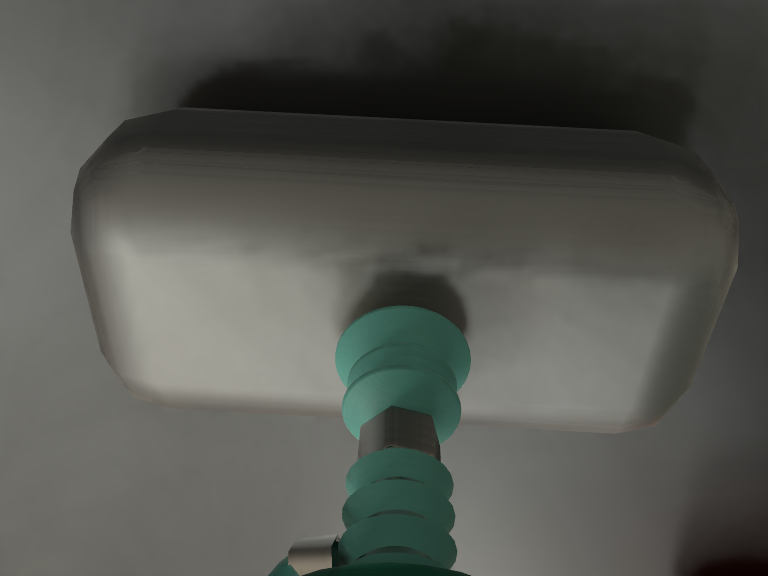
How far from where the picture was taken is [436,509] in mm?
92

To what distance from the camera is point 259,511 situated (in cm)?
22.8

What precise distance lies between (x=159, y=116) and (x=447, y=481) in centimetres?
8.7

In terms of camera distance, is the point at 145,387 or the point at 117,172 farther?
the point at 145,387

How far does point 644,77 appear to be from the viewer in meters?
0.142

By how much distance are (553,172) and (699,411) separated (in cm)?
11.2

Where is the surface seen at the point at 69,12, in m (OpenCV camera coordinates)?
(-0.065, -0.057, 0.139)

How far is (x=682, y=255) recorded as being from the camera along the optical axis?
11.7cm

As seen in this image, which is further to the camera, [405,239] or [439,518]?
[405,239]

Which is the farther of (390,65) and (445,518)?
(390,65)

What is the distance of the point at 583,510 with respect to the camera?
0.724 feet

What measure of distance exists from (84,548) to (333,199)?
0.639 ft

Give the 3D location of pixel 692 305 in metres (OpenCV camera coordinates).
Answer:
(0.056, 0.003, 0.122)

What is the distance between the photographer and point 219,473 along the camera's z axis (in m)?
0.218

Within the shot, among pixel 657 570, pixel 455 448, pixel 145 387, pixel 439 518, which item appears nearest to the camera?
pixel 439 518

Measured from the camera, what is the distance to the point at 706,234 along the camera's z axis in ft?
0.383

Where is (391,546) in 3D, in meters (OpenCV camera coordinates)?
(0.001, 0.033, 0.086)

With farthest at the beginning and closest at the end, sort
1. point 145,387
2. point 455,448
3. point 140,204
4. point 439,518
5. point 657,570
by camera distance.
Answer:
point 657,570, point 455,448, point 145,387, point 140,204, point 439,518

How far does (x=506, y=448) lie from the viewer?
0.206m

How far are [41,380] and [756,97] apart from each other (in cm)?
20.0

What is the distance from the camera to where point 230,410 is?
0.466ft

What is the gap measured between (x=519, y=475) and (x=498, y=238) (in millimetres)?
120

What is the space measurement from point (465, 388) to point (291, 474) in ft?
0.339
